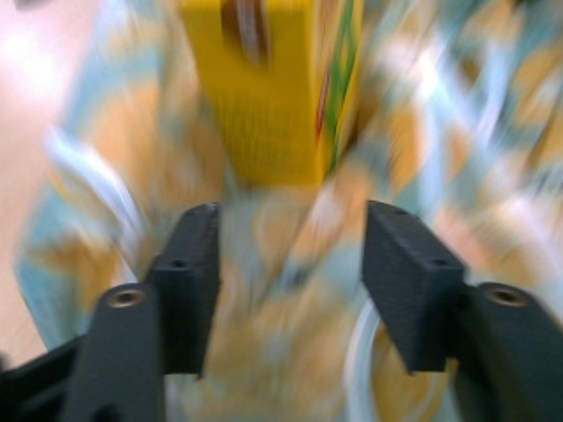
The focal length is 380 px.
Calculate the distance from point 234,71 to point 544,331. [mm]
Straight line: 104 mm.

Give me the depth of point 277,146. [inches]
Roughly 5.8 in from the viewpoint.

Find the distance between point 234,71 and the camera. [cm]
Roughly 12.2 cm from the viewpoint.

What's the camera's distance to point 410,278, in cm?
That's 7.8 cm.

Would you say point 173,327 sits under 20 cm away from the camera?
Yes

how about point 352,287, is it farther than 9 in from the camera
No

